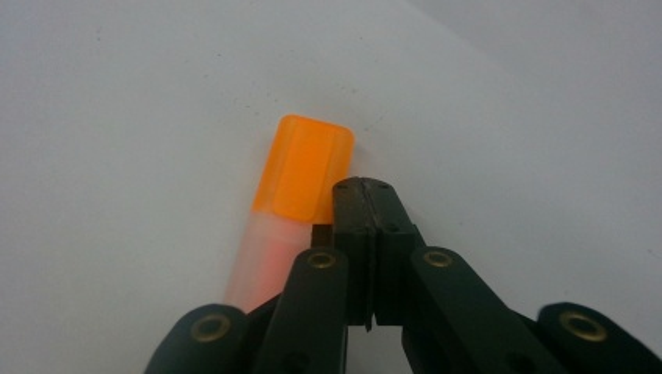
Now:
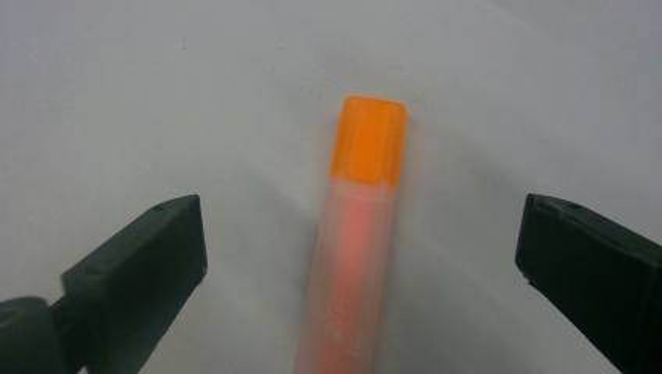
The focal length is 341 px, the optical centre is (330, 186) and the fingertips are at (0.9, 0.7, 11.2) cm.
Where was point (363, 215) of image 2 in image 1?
[285, 262]
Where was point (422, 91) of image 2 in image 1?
[375, 118]
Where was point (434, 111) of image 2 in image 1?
[387, 143]
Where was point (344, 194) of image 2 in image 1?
[266, 232]
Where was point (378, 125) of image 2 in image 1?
[318, 151]
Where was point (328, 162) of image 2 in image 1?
[254, 191]
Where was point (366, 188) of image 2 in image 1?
[294, 227]
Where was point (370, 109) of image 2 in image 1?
[310, 132]
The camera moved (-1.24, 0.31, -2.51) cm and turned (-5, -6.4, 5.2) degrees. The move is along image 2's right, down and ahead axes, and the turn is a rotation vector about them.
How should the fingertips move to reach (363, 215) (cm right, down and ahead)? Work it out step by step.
Match in image 1: (285, 262)
Lens distortion: small
With the camera's turn undone = (285, 262) rotated by (5, 6.4, -5.2) degrees = (329, 233)
Shift in x = 329 − 363 = -34 px
Pixels from centre = 329 − 330 = -1 px
Depth = (focal length × move right − pixels from centre × move ahead) / shift = (341 × (-1.24) − (-1) × (-2.51)) / (-34) = (-422.84 − 2.51) / (-34) = -425.35 / (-34) = 12.5 cm
Right of the camera = (x − centre x) × depth / focal length = (363 − 330) × 12.5 / 341 = 1.2 cm
Down from the camera = (y − centre y) × depth / focal length = (215 − 186) × 12.5 / 341 = 1.1 cm
From the fingertips = (right, down, depth) − fingertips = (1.2, 1.1, 12.5) − (0.9, 0.7, 11.2) = (0.3, 0.4, 1.3) cm
If I closed now, would that point be between the fingertips? maybe
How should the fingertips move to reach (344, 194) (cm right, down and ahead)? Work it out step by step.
Match in image 1: (266, 232)
Lens distortion: small
With the camera's turn undone = (266, 232) rotated by (5, 6.4, -5.2) degrees = (308, 205)
Shift in x = 308 − 344 = -36 px
Pixels from centre = 308 − 330 = -22 px
Depth = (focal length × move right − pixels from centre × move ahead) / shift = (341 × (-1.24) − (-22) × (-2.51)) / (-36) = (-422.84 − 55.22) / (-36) = -478.06 / (-36) = 13.3 cm
Right of the camera = (x − centre x) × depth / focal length = (344 − 330) × 13.3 / 341 = 0.5 cm
Down from the camera = (y − centre y) × depth / focal length = (194 − 186) × 13.3 / 341 = 0.3 cm
From the fingertips = (right, down, depth) − fingertips = (0.5, 0.3, 13.3) − (0.9, 0.7, 11.2) = (-0.4, -0.4, 2.1) cm
If I closed now, would that point be between the fingertips? no
